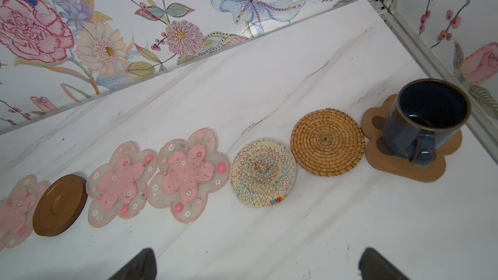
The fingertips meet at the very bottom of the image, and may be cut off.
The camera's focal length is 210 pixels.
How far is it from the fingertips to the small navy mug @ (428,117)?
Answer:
277mm
